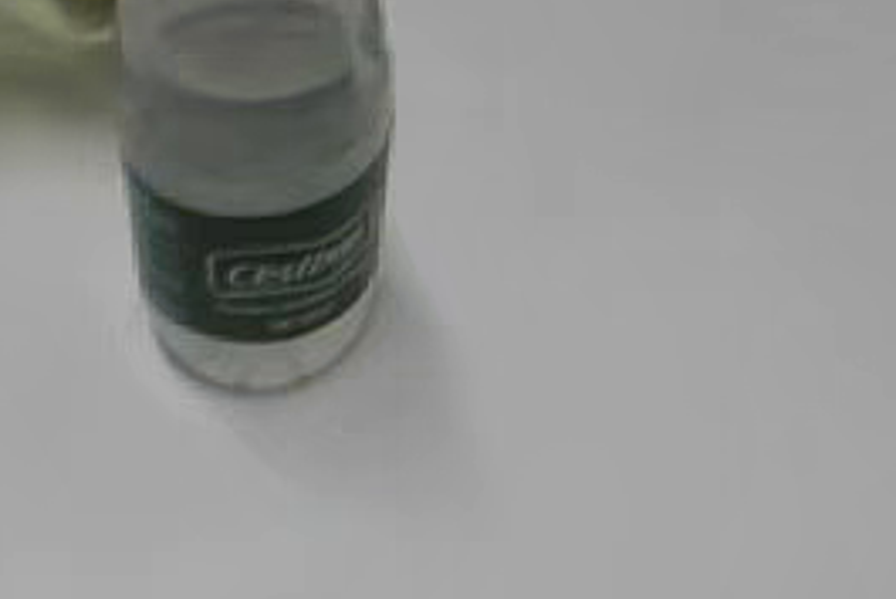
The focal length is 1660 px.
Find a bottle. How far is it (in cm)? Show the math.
Pixel: (258, 99)
Opposite edges: (124, 58), (388, 46)
Span in the image = √((388 − 124)² + (58 − 46)²) = 264 px
Physical span ≈ 5.5 cm
Depth = focal length × physical span / span in the image = 1660 × 5.5 / 264 = 34.6 cm
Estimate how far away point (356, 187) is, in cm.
37.0
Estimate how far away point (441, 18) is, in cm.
49.3
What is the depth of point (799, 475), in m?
0.419
